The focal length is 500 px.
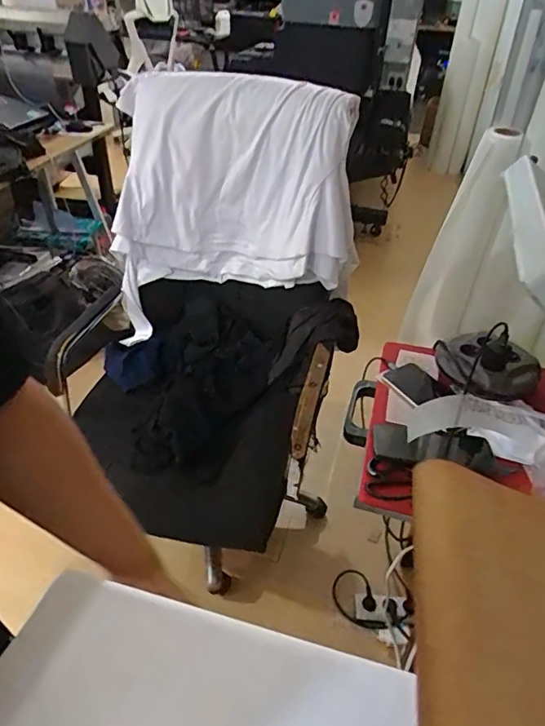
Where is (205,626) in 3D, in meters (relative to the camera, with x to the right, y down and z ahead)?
(-0.060, 0.234, 0.444)

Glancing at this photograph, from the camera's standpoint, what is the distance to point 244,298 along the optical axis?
135.2cm

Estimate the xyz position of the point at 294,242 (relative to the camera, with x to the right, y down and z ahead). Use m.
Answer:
(0.052, -0.291, 1.205)

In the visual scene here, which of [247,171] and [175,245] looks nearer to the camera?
[247,171]

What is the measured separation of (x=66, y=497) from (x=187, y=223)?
0.968 m

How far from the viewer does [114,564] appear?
1.555 feet

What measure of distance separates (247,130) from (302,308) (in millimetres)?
439

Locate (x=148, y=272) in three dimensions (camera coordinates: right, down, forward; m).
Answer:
(-0.335, -0.245, 1.343)

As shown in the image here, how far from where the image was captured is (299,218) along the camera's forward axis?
3.873ft

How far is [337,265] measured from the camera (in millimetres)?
1186

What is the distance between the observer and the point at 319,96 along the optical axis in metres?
1.110

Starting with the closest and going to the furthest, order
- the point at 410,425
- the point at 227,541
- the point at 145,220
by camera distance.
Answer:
the point at 410,425
the point at 227,541
the point at 145,220

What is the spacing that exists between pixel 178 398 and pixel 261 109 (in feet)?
2.372

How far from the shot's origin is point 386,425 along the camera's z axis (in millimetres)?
791

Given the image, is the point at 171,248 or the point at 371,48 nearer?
the point at 171,248

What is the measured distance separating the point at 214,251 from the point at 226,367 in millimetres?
315

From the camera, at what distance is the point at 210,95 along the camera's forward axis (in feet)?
3.907

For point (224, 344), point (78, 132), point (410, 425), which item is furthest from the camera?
point (78, 132)

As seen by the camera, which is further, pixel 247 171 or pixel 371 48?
pixel 371 48

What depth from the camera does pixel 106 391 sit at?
49.96 inches

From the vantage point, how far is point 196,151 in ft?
3.974

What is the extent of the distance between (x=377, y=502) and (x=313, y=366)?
1.726ft

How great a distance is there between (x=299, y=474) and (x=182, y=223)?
28.13 inches
